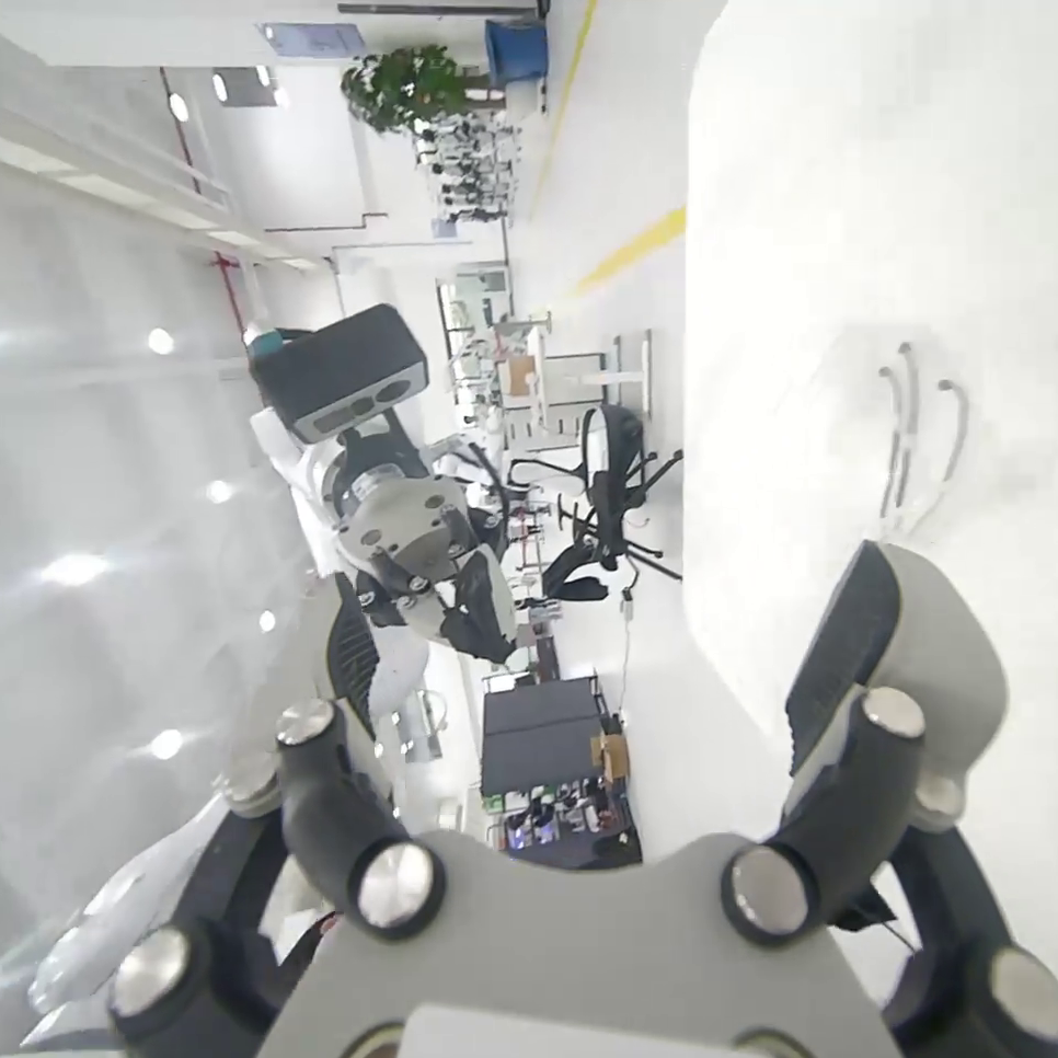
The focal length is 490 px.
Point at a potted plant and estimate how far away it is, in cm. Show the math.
Position in the image: (392, 90)
Endpoints: (350, 106), (460, 68)
Apparent span = √((460 − 350)² + (106 − 68)²) = 116 px
Real span ≈ 106.4 cm
Depth = focal length × real span ÷ apparent span = 490 × 106.4 ÷ 116 = 449.4 cm
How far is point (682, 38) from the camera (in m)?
1.99
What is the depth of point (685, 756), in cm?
294.1
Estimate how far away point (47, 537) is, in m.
3.72
